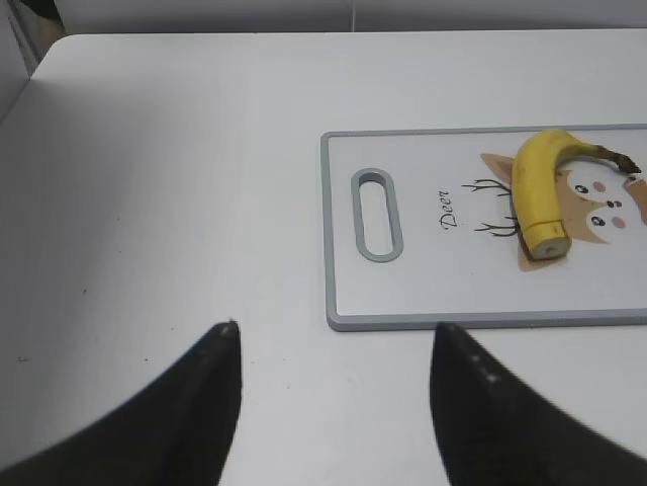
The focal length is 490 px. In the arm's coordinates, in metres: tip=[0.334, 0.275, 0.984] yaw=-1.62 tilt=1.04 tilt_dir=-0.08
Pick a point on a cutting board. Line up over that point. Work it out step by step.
Cutting board: pixel (452, 263)
Spot straight below the gripper: below the picture
Offset right in the picture ~ 0.115 m
Offset up in the picture ~ 0.190 m
Picture right, in the arm's axes = (cos(yaw), sin(yaw)) = (cos(-1.62), sin(-1.62)) = (-0.049, -0.999)
Picture up, in the arm's axes = (-sin(yaw), cos(yaw)) = (0.999, -0.049)
Move = offset right * picture right + offset up * picture up = 0.115 * (-0.049, -0.999) + 0.190 * (0.999, -0.049) = (0.184, -0.124) m
Target = tip + move = (0.334, 0.275) + (0.184, -0.124) = (0.518, 0.151) m
Distance to move = sqrt(0.184**2 + (-0.124)**2) = 0.222 m
Lined up before the move (within 0.02 m)? 0.222 >= 0.02, so no
